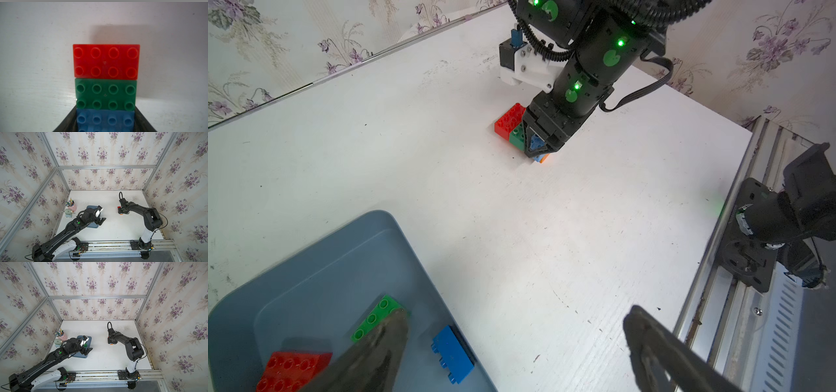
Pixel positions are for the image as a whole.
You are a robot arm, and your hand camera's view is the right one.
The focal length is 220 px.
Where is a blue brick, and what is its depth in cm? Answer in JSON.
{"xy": [452, 354], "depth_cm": 22.3}
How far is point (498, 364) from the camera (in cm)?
25.1
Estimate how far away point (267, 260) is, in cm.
27.9
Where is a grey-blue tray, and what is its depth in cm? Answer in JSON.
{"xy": [344, 244], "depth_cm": 28.2}
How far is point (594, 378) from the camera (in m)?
0.25
